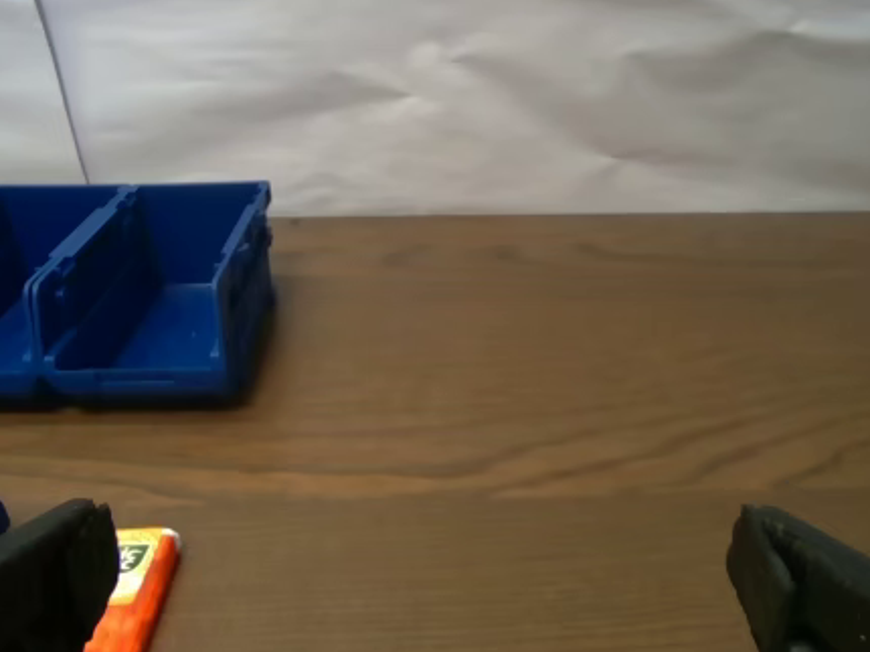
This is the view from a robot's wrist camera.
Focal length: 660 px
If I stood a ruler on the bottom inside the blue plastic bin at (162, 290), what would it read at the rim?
7.8 cm
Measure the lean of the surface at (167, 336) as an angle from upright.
89°
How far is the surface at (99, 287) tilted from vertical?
2°
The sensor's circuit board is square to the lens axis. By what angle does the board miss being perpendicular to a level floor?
33°
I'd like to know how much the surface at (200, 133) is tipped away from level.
89°
